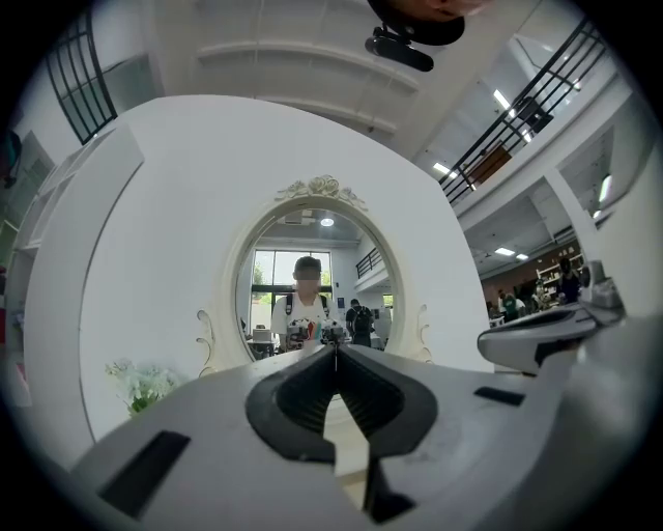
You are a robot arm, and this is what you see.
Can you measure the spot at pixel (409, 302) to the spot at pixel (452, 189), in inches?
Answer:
150.7 in
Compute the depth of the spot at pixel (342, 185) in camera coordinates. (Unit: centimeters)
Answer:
50.0 cm
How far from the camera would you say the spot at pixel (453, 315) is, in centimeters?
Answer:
50.5 cm
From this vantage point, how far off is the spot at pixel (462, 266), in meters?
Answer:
0.657 m
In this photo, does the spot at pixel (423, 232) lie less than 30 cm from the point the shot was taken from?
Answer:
No
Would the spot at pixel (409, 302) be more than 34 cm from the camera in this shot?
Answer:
Yes
